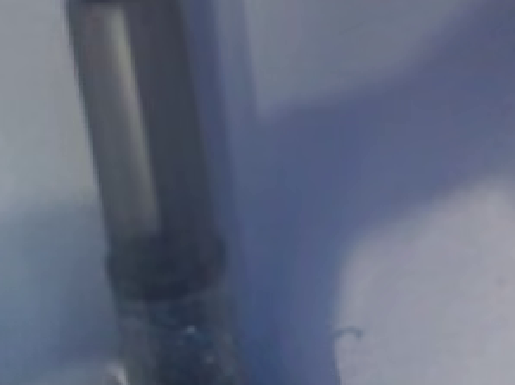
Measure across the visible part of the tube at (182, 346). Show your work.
True size ≈ 1.3 cm
Opposite edges: (123, 356), (233, 339)
Apparent size = √((233 - 123)² + (356 - 339)²) = 111 px
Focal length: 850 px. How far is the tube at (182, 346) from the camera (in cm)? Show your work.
Depth = focal length · true size / apparent size = 850 · 1.3 / 111 = 10.0 cm
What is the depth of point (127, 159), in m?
0.090
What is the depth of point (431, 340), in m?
0.118
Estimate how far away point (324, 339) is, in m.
0.115
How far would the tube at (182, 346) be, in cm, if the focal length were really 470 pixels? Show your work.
Depth = focal length · true size / apparent size = 470 · 1.3 / 111 = 5.5 cm
